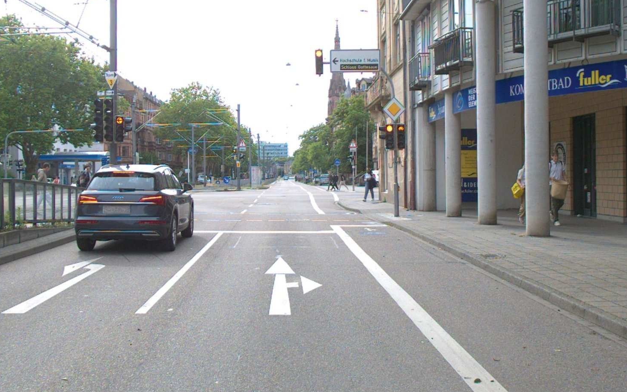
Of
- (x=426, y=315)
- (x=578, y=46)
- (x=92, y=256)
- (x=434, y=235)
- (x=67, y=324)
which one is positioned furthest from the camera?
(x=578, y=46)

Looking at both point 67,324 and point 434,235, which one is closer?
point 67,324

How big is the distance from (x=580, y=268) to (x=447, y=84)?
1248cm

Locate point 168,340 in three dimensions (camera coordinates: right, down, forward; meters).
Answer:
(-1.36, 1.29, 6.50)

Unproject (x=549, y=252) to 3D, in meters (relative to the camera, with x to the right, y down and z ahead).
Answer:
(4.09, 0.94, 12.10)

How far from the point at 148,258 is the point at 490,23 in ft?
37.2

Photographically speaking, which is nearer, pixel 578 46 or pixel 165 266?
pixel 165 266

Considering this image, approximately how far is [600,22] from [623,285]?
902cm

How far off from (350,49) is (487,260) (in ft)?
46.0

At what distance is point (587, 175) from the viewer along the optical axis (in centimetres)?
2204

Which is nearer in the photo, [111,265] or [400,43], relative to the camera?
[111,265]

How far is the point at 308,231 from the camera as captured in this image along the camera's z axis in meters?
17.9

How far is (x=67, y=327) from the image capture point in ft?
22.5

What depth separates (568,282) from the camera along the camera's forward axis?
9.06m

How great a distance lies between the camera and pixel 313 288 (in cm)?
935

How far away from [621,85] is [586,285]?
9056 millimetres

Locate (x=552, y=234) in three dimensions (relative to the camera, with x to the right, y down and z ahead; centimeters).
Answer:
(519, 78, 1512)

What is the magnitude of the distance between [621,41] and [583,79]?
4.20 ft

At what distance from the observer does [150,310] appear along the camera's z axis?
7717 millimetres

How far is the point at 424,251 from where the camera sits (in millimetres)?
13601

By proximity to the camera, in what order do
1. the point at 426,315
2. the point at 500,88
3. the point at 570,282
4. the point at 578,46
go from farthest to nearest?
the point at 500,88 > the point at 578,46 > the point at 570,282 > the point at 426,315

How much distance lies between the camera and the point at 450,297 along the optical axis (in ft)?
28.5

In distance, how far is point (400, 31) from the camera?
28.8 metres
